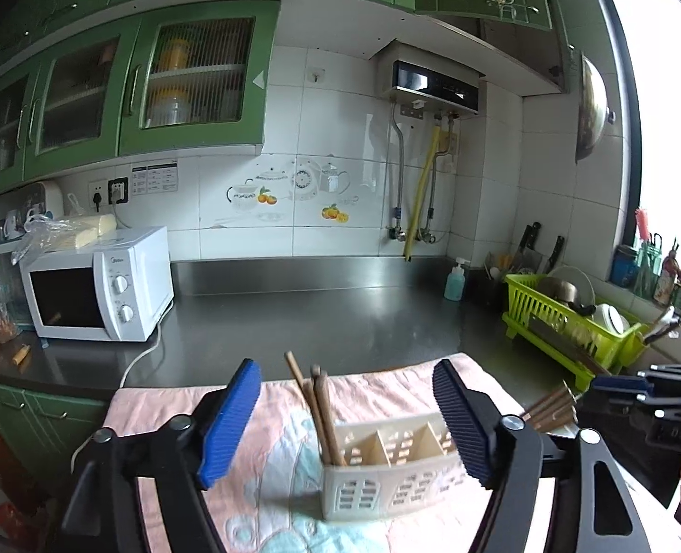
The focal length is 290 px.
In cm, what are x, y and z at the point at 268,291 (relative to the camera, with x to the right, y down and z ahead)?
(-25.8, 5.4, 102.1)

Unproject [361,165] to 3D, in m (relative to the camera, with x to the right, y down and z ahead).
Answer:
(0.074, -0.398, 0.997)

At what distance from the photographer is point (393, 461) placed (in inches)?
12.15

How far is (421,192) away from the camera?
41.40 inches

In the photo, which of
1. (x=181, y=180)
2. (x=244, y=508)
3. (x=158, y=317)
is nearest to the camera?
(x=244, y=508)

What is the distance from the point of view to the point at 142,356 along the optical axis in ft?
1.837

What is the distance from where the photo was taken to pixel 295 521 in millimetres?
266

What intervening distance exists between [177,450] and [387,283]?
3.658ft

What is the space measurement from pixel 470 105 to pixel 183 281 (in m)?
1.181

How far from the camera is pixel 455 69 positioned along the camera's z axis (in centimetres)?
76.6

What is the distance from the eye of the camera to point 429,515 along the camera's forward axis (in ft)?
0.895

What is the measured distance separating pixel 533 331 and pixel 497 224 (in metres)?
0.537

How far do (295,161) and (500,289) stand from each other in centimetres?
85.2

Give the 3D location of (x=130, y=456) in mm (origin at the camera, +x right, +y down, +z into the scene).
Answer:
(-66, 55, 60)

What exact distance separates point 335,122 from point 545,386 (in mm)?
1021

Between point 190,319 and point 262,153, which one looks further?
point 262,153

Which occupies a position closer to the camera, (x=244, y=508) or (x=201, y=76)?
(x=244, y=508)

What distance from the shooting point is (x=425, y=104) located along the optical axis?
0.865m

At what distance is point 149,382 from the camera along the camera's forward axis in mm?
484

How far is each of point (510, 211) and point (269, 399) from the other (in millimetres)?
1128

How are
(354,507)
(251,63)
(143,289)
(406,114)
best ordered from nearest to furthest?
1. (354,507)
2. (251,63)
3. (143,289)
4. (406,114)

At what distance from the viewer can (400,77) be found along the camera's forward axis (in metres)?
0.744
